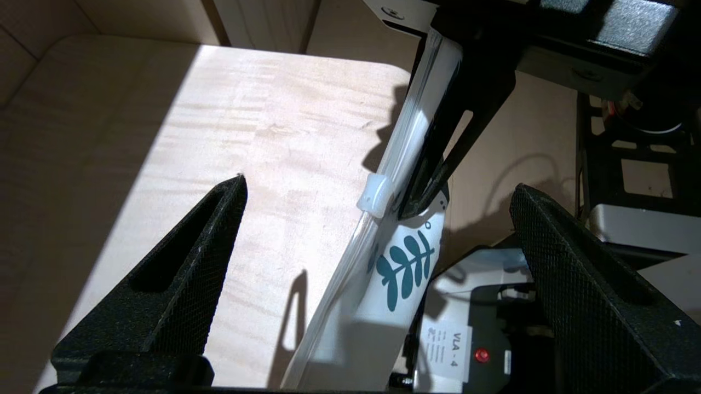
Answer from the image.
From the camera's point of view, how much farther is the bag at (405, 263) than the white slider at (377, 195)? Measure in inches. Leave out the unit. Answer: 1.8
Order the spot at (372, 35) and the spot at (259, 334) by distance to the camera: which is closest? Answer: spot at (259, 334)
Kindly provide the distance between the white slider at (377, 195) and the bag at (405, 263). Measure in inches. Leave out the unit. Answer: 2.2
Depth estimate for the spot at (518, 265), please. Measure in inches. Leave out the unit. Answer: 29.2
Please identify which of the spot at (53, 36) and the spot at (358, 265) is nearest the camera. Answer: spot at (358, 265)
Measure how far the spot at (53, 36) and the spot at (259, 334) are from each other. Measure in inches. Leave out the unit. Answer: 13.7
